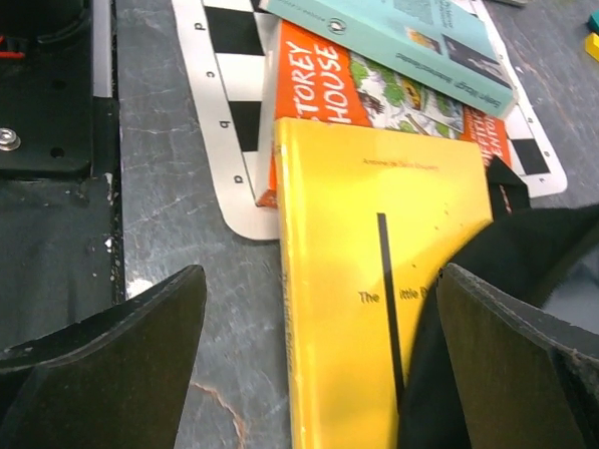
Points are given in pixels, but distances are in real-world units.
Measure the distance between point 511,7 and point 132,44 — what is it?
42.5cm

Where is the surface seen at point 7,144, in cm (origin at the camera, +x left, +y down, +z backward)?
(13.6, -3.7, -21.0)

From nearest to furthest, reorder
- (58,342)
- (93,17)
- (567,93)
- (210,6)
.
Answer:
(58,342) < (93,17) < (210,6) < (567,93)

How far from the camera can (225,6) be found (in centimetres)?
30.6

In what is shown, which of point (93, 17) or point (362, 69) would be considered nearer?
point (93, 17)

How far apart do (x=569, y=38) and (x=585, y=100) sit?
95mm

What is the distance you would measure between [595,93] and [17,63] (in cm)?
56.2

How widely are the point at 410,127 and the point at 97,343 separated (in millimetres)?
260

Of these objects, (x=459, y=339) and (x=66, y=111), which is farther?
(x=66, y=111)

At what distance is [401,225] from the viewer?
9.88 inches

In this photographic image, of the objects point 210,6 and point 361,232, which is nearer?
point 361,232

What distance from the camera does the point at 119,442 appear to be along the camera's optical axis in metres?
0.089

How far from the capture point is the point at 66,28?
236 mm

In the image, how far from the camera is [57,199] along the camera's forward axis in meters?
0.220

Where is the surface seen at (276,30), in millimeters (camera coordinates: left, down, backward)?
(15, -131, -292)

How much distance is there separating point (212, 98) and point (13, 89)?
10.2 centimetres

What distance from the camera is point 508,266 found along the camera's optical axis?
0.790ft

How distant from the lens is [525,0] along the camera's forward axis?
47.5cm

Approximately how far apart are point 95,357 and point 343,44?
0.875 feet

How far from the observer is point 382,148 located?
257 mm

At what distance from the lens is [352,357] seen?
221mm

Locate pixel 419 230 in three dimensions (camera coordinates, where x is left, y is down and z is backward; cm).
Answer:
(-7.2, 0.3, -25.6)

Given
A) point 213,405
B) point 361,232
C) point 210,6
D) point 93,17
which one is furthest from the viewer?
point 210,6
